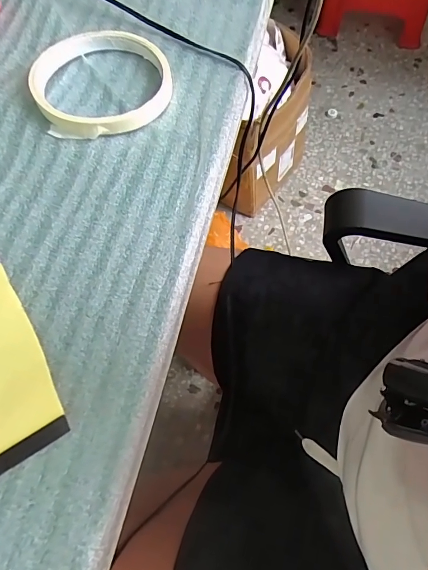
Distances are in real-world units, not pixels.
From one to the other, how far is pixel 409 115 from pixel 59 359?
1.33 metres

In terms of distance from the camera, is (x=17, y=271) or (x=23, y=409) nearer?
(x=23, y=409)

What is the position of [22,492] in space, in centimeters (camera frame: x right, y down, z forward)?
(-8.1, 9.0, 18.4)

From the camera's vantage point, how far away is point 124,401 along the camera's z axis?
0.19 metres

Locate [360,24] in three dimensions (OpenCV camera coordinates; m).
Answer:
(0.551, -0.974, 1.398)

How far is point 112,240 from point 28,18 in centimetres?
20.3

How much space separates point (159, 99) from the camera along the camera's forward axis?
25.7 centimetres

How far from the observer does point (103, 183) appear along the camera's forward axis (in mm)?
244

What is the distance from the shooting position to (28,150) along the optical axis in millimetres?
256

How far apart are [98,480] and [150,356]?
5.8cm

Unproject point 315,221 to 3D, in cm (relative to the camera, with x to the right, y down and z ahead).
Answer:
(28.6, -17.9, 106.6)

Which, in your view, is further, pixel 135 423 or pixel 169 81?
pixel 169 81

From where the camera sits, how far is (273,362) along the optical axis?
41.9 centimetres

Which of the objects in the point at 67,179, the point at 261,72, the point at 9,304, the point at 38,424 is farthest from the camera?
the point at 261,72

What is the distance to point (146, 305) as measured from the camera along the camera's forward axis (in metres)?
0.21

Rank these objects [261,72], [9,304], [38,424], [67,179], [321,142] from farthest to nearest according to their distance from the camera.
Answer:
[321,142] → [261,72] → [67,179] → [9,304] → [38,424]

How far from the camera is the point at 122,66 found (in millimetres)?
280

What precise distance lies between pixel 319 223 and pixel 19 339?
38.10 inches

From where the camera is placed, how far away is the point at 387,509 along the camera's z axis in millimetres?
269

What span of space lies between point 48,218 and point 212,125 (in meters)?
0.11

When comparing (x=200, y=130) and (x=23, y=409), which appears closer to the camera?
(x=23, y=409)

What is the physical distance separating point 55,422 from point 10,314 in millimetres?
61

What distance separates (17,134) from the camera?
259mm
